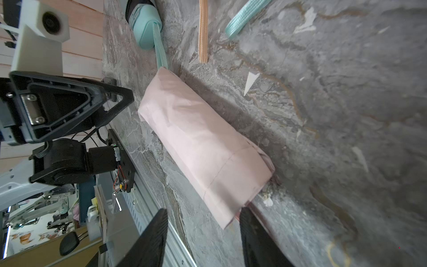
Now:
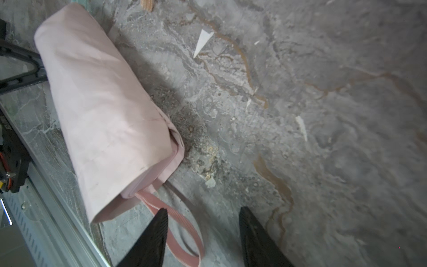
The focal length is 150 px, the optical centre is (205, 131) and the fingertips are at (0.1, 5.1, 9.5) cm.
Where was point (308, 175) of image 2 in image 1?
[374, 207]
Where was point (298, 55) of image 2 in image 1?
[348, 88]
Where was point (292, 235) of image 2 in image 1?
[360, 265]
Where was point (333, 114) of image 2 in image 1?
[400, 146]
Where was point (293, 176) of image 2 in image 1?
[354, 206]
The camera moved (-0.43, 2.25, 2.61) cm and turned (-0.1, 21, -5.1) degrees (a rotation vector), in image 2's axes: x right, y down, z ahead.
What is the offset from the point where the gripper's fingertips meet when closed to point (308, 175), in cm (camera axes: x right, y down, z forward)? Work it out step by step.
In image 1: (374, 207)
Lens distortion: small
Without the rotation = (374, 207) rotated by (0.1, -21, 5.1) degrees = (278, 197)
Disparity in x = 278 - 308 = -30 px
Pixels from centre = 278 - 205 = 73 px
Depth = (focal length × move right - pixels from centre × move ahead) / disparity = (150 × (-0.43) - 73 × 2.61) / (-30) = (-64.5 - 190.53) / (-30) = -255.03 / (-30) = 8.5 cm
Right of the camera = (x - centre x) × depth / focal length = (308 - 205) × 8.5 / 150 = 5.8 cm
Down from the camera = (y - centre y) × depth / focal length = (175 - 131) × 8.5 / 150 = 2.5 cm
Offset = (right, down, depth) - fingertips = (5.8, 2.5, 8.5) - (0.1, 5.1, 9.5) = (5.7, -2.6, -1.0) cm
Between the fingers? no
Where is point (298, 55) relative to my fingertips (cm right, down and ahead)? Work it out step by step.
In image 1: (348, 88)
Lens distortion: small
Without the rotation = (348, 88) rotated by (0.1, -21, 5.1) degrees = (270, 105)
Disparity in y = 105 - 55 = 50 px
Pixels from centre = 105 - 131 = -26 px
Depth = (focal length × move down - pixels from centre × move ahead) / disparity = (150 × 2.25 - (-26) × 2.61) / 50 = (337.5 - (-67.86)) / 50 = 405.36 / 50 = 8.1 cm
Right of the camera ≈ 5.0 cm
Down from the camera ≈ -3.9 cm
Offset = (right, down, depth) - fingertips = (5.0, -3.9, 8.1) - (0.1, 5.1, 9.5) = (4.9, -9.0, -1.4) cm
Between the fingers? no
